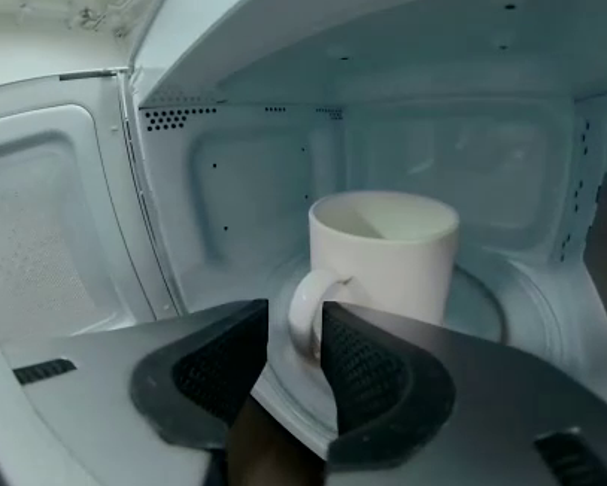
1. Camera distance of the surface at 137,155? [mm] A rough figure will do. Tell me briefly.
The camera is 131 mm from the surface at 137,155.
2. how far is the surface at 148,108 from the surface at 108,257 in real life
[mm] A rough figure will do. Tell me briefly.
117 mm or so.
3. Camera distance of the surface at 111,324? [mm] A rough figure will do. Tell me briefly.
158 mm from the camera.
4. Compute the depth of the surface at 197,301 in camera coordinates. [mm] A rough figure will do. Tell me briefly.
Looks like 209 mm.
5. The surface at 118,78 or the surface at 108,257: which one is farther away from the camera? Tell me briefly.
The surface at 108,257, it's more distant.
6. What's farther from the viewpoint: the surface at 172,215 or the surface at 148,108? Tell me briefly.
The surface at 172,215, I'd say.
